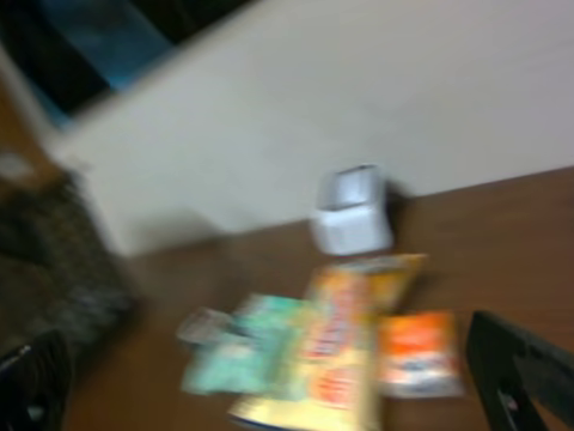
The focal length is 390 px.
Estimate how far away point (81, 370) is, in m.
0.587
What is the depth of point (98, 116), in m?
0.868
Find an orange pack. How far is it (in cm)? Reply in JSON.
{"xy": [419, 345], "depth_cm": 31.0}
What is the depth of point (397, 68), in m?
0.540
